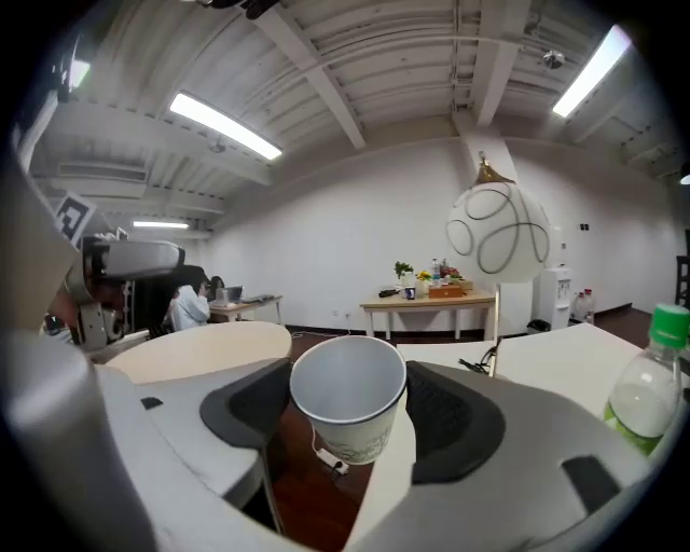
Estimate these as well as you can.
dist the surface at [199, 216] to the surface at [319, 285] (metres) = 4.3
closer: the surface at [382, 166] or the surface at [199, 216] = surface at [382, 166]
the surface at [470, 168]–the surface at [320, 203] distance (metres) = 2.2
the surface at [382, 166] distance from the surface at [376, 142] (metres) = 0.4
depth to the surface at [319, 285] (metres) = 2.6
the surface at [470, 168] camera range (metres) = 1.5
distance camera to the surface at [320, 203] (metres) = 2.4
the surface at [376, 142] z-depth (metres) = 1.9
